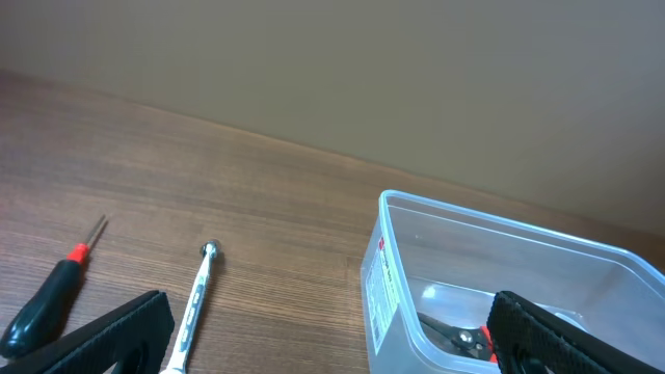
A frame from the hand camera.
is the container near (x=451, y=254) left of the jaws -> No
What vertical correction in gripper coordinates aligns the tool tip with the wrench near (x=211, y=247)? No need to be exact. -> Down 12 centimeters
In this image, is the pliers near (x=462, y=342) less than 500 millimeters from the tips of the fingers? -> Yes
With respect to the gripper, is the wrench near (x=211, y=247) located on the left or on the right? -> Left
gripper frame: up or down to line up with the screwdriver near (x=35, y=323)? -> Down
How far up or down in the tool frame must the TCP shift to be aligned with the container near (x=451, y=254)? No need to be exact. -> Down 16 centimeters
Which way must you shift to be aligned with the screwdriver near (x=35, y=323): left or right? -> Left
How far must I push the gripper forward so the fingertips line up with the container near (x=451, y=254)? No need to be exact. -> 23 centimeters
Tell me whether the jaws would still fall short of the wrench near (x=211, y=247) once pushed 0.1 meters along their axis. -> Yes
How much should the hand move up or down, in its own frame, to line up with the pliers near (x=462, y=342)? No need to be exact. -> Down 19 centimeters
